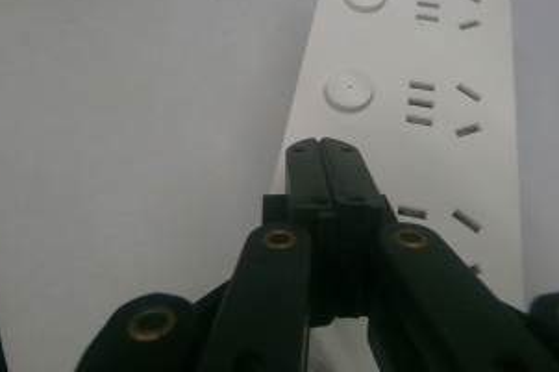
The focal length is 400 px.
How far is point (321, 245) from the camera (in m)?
0.073
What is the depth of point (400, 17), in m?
0.139
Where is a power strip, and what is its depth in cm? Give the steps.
Pixel: (406, 87)
Edges: (299, 83), (515, 135)
Span in the image = √((515 - 299)² + (135 - 83)²) = 222 px
True span ≈ 6.5 cm
Distance = focal length × true span / span in the image = 400 × 6.5 / 222 = 11.7 cm
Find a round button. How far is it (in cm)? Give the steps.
Pixel: (348, 86)
Edges: (326, 92), (372, 92)
Span in the image = 372 - 326 = 46 px
True span ≈ 1.4 cm
Distance = focal length × true span / span in the image = 400 × 1.4 / 46 = 12.2 cm
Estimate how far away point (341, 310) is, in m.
0.076
